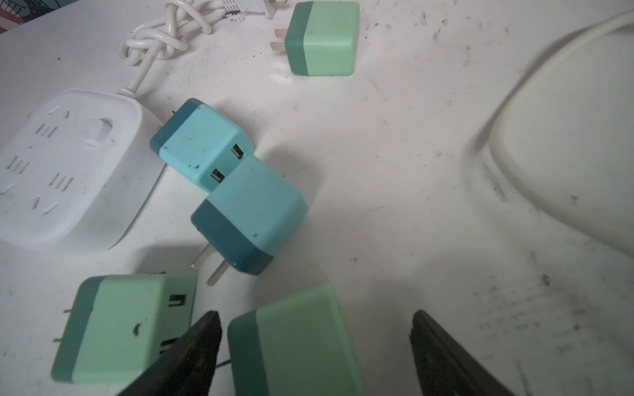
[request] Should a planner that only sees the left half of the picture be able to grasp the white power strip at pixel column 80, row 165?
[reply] Yes.
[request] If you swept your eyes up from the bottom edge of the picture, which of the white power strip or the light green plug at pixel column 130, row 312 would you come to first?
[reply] The light green plug.
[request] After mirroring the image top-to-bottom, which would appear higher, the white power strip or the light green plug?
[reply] The light green plug.
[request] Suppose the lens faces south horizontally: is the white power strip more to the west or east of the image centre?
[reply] East.
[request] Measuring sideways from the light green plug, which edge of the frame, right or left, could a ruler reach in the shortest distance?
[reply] Left.
